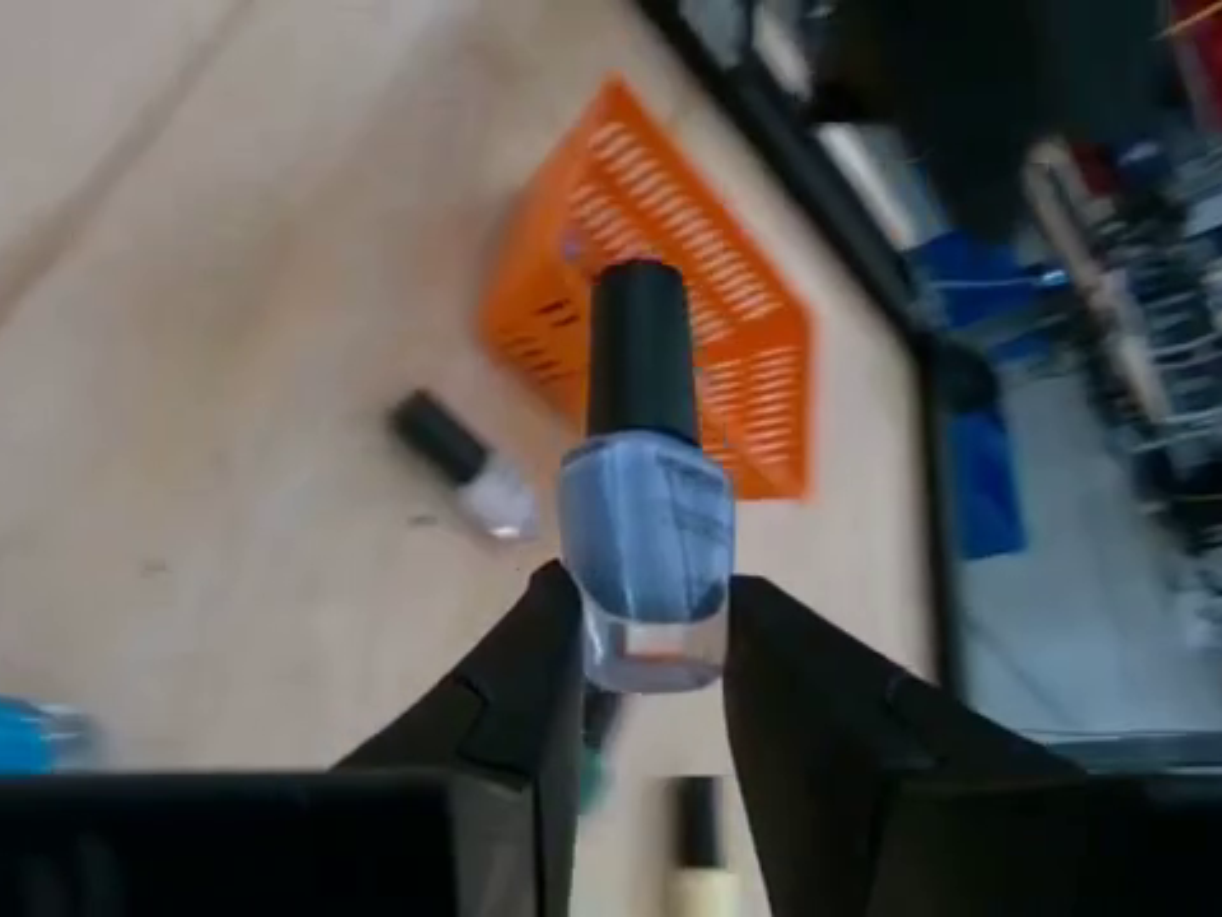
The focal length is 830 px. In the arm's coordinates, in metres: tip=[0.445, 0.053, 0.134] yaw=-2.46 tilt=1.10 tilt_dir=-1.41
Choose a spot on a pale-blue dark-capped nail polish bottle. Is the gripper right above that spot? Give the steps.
Pale-blue dark-capped nail polish bottle: pixel (642, 520)
Where the gripper would land: (216, 743)
Error right in the picture ≈ -0.010 m (as if seen from straight overhead; perspective puts the point's pixel right of the landing spot)
Error up in the picture ≈ 0.005 m
Picture right, in the arm's axes = (cos(yaw), sin(yaw)) = (cos(-2.46), sin(-2.46)) = (-0.777, -0.630)
Picture up, in the arm's axes = (-sin(yaw), cos(yaw)) = (0.630, -0.777)
Move = error right × picture right + error up × picture up = -0.010 × (-0.777, -0.630) + 0.005 × (0.630, -0.777) = (0.011, 0.002) m
Target = tip + move = (0.445, 0.053) + (0.011, 0.002) = (0.456, 0.055) m
Length of the move = √(0.011² + 0.002²) = 0.011 m
Lined up (within 0.02 m)? 0.011 < 0.02, so yes
